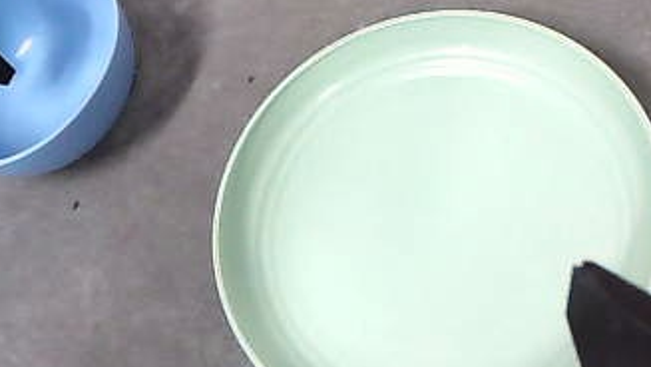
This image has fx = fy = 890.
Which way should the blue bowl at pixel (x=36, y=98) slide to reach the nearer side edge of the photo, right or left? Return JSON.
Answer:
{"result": "left"}
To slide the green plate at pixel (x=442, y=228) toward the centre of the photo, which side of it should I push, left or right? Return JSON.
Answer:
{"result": "right"}
